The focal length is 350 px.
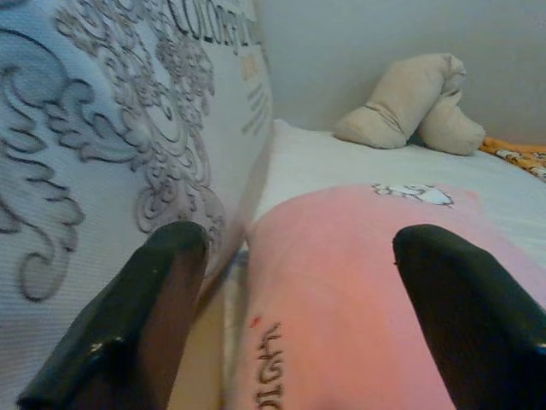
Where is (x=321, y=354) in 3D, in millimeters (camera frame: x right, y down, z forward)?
(22, 73, 174)

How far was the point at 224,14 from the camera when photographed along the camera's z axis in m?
0.514

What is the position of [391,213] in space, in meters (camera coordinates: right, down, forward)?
(0.096, 0.004, 0.291)

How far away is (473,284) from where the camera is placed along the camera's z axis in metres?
0.070

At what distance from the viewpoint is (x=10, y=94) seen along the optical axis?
0.126 metres

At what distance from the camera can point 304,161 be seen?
0.885 meters

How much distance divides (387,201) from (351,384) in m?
0.193

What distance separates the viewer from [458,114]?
1139 millimetres

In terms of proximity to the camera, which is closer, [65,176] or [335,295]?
[65,176]

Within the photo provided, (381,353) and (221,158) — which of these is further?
(221,158)

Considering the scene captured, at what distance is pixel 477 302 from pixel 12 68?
0.541 ft

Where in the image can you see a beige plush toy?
(414,102)

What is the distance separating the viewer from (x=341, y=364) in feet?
0.546

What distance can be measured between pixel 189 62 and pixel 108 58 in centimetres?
13.6

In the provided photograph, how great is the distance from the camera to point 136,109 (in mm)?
204

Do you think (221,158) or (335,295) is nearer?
(335,295)

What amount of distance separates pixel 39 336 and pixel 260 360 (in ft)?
0.343

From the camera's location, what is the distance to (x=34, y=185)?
132 mm
